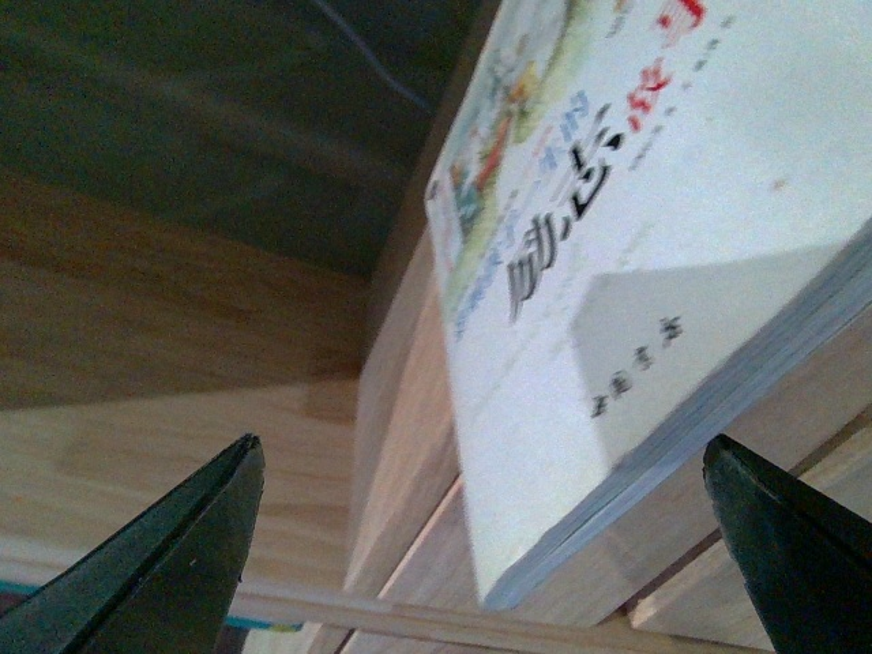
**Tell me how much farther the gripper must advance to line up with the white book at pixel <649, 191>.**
Around 23mm

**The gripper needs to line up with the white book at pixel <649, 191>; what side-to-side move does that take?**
31mm to the right

